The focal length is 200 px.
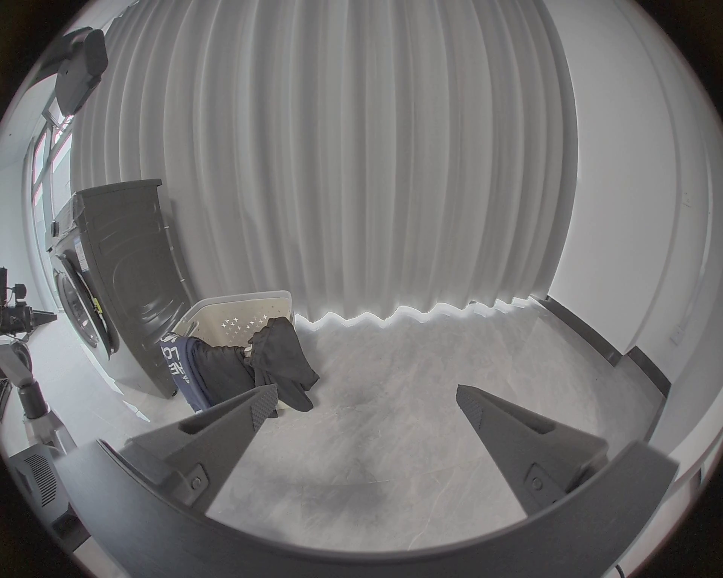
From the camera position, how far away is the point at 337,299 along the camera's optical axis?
3.426 feet

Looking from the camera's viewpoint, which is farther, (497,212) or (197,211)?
(497,212)

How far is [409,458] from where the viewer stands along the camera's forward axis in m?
0.460

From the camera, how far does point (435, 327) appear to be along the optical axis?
1026mm

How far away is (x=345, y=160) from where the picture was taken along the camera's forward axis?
0.705 m

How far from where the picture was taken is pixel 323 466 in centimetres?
44.4

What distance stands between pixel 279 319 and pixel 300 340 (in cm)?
53.3

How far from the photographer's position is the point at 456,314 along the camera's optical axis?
3.678ft

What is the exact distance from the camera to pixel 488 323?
102.6cm

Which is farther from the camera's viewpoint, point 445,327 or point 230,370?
point 445,327

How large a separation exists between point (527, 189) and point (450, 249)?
58.0 centimetres

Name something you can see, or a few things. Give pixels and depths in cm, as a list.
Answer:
- black garment (283, 362): 44.1 cm
- basket (237, 318): 66.8 cm

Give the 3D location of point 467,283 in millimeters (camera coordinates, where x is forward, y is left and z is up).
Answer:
(1028, -596, 28)

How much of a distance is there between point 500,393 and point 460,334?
379 millimetres

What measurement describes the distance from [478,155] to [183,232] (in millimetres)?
1481

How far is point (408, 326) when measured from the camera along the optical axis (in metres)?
1.041

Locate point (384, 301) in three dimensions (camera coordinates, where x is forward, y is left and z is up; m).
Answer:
(1.025, -0.117, -0.071)
